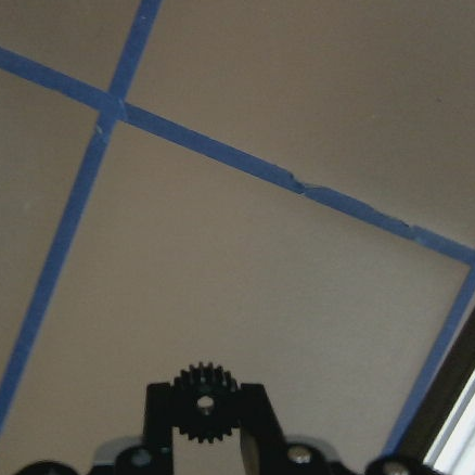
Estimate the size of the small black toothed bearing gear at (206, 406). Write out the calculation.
Actual size ≈ 2.1 cm
Edge pixels: (206, 366), (206, 438)
Size in pixels = 438 - 366 = 72 px
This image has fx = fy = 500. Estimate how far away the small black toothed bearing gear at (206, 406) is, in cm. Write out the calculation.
Depth = focal length · actual size / size in pixels = 500 · 2.1 / 72 = 14.6 cm
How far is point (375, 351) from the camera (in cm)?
31.1
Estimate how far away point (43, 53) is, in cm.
25.8
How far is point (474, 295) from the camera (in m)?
0.312
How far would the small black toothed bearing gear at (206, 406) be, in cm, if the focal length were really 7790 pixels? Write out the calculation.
Depth = focal length · actual size / size in pixels = 7790 · 2.1 / 72 = 227.2 cm
